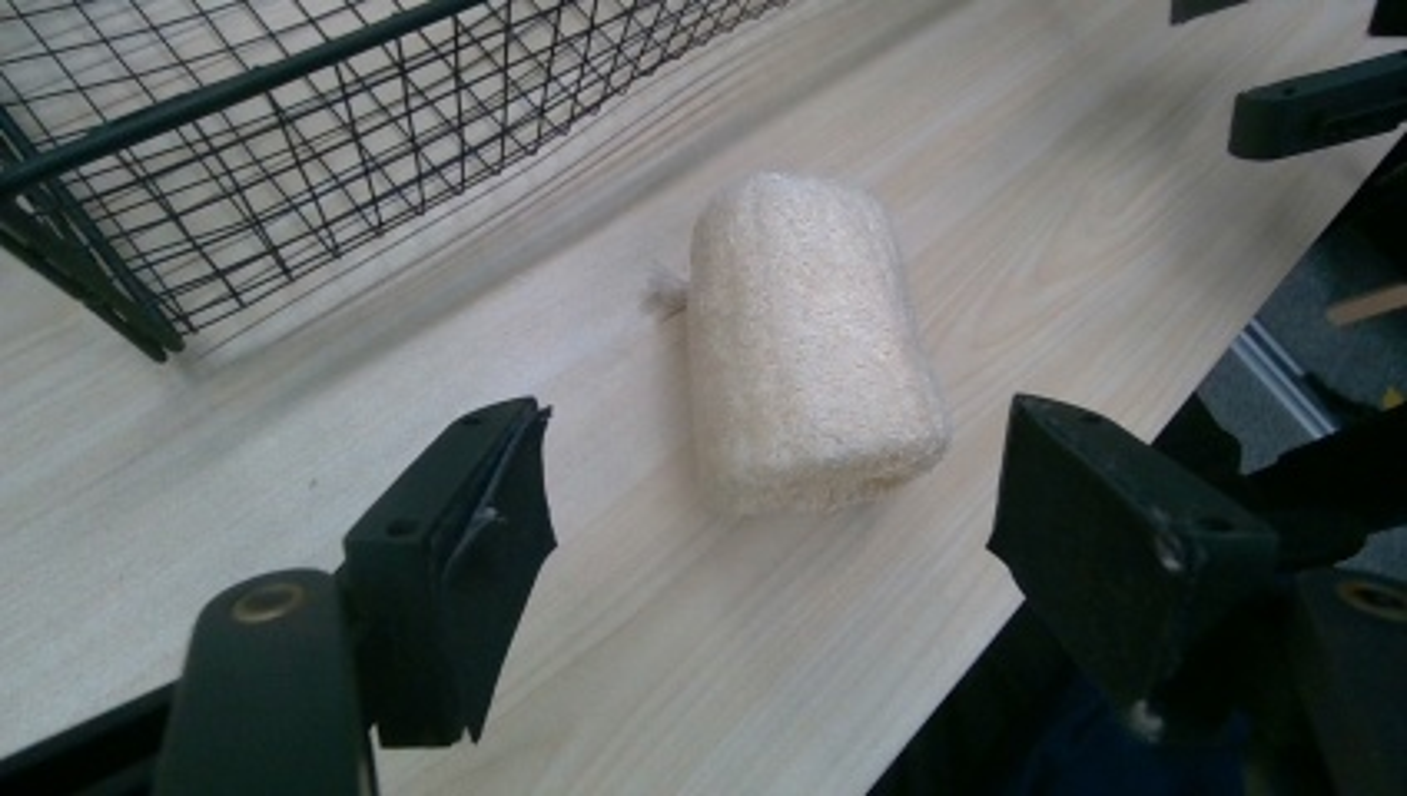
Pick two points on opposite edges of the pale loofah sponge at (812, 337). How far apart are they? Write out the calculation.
Physical span ≈ 5.5 cm
Edge pixels: (693, 364), (910, 316)
Span in the image = √((910 − 693)² + (364 − 316)²) = 222 px
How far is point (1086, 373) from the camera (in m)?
0.27
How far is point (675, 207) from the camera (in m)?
0.24
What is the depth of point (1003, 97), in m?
0.29
